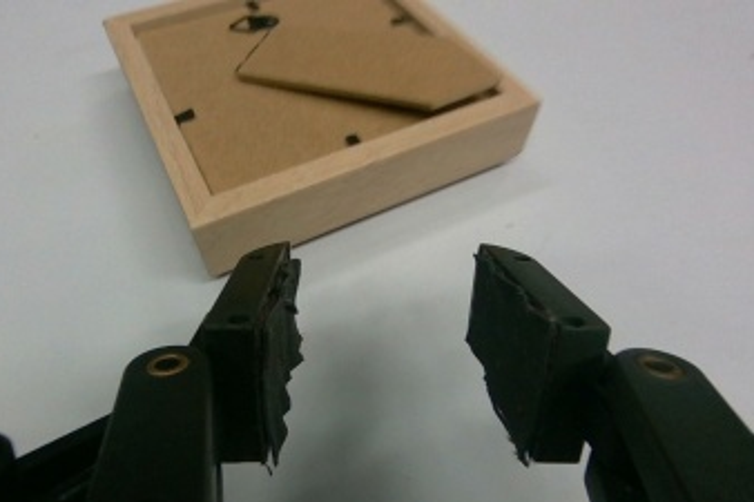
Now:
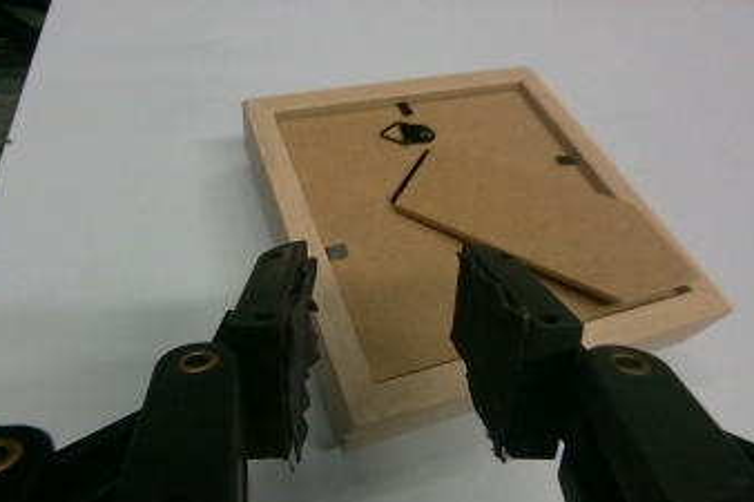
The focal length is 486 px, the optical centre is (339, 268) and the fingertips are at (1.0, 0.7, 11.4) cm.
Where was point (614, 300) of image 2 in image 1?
[426, 107]
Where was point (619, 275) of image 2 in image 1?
[430, 87]
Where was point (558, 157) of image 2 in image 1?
[392, 19]
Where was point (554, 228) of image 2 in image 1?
[375, 66]
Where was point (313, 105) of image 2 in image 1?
[166, 15]
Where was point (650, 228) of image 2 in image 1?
[461, 51]
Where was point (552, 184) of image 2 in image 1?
[378, 36]
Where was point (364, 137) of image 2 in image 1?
[215, 32]
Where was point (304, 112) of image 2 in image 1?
[159, 22]
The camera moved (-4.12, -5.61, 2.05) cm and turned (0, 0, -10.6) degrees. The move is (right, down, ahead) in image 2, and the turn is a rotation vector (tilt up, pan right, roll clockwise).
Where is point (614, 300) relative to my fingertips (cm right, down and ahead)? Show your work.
In image 1: (426, 107)
Lens distortion: small
Without the rotation = (426, 107) rotated by (0, 0, 10.6) degrees = (454, 126)
Shift in y = 126 - 300 = -174 px
Pixels from centre = 126 - 268 = -142 px
Depth = (focal length × move down - pixels from centre × move ahead) / shift = (486 × (-5.61) - (-142) × 2.05) / (-174) = (-2726.46 - (-291.1)) / (-174) = -2435.36 / (-174) = 14.0 cm
Right of the camera = (x - centre x) × depth / focal length = (614 - 339) × 14.0 / 486 = 7.9 cm
Down from the camera = (y - centre y) × depth / focal length = (300 - 268) × 14.0 / 486 = 0.9 cm
Offset = (right, down, depth) - fingertips = (7.9, 0.9, 14.0) - (1.0, 0.7, 11.4) = (6.9, 0.2, 2.6) cm
Between the fingers? no
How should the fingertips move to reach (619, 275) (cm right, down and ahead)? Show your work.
In image 1: (430, 87)
Lens distortion: small
Without the rotation = (430, 87) rotated by (0, 0, 10.6) degrees = (462, 107)
Shift in y = 107 - 275 = -168 px
Pixels from centre = 107 - 268 = -161 px
Depth = (focal length × move down - pixels from centre × move ahead) / shift = (486 × (-5.61) - (-161) × 2.05) / (-168) = (-2726.46 - (-330.05)) / (-168) = -2396.41 / (-168) = 14.3 cm
Right of the camera = (x - centre x) × depth / focal length = (619 - 339) × 14.3 / 486 = 8.2 cm
Down from the camera = (y - centre y) × depth / focal length = (275 - 268) × 14.3 / 486 = 0.2 cm
Offset = (right, down, depth) - fingertips = (8.2, 0.2, 14.3) - (1.0, 0.7, 11.4) = (7.2, -0.5, 2.9) cm
Between the fingers? no
